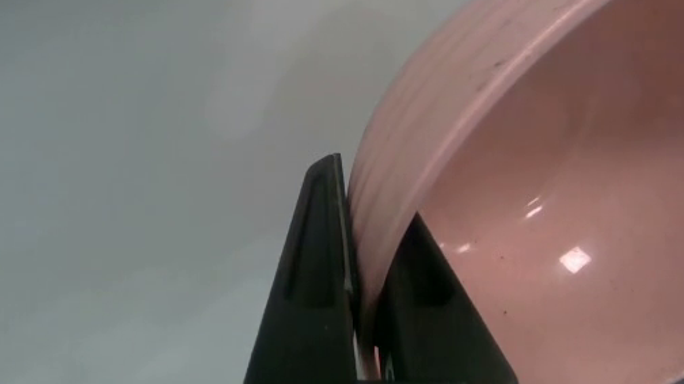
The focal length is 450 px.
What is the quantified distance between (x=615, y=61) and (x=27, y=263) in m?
0.187

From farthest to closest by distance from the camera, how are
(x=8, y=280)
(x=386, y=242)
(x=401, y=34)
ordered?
(x=401, y=34) → (x=8, y=280) → (x=386, y=242)

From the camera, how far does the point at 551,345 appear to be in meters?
0.153

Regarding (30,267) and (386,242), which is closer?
(386,242)

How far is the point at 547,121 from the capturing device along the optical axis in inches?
5.61

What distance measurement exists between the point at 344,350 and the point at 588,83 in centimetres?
11.5

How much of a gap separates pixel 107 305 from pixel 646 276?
19.8cm

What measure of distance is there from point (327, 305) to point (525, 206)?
0.355ft

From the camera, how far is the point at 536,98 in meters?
0.136

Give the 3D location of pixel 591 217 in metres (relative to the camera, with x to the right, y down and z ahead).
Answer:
(0.086, 0.009, 0.158)

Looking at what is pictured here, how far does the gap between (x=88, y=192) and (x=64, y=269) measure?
33 millimetres

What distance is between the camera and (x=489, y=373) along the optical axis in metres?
0.066

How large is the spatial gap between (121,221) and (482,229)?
0.123 meters

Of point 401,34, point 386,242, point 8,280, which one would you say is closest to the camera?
point 386,242

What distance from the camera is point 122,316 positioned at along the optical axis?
7.22 inches

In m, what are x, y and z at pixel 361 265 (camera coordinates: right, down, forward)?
(0.004, 0.014, 0.084)

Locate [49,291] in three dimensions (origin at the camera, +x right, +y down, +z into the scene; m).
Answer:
(-0.101, 0.034, 0.147)

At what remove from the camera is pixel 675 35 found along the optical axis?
4.86 inches

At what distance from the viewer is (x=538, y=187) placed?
15.6 centimetres

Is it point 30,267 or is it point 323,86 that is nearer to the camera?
point 30,267

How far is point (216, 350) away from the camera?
0.265 m

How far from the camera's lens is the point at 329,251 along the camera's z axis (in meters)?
0.083

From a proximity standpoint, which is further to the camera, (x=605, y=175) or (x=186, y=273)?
(x=186, y=273)
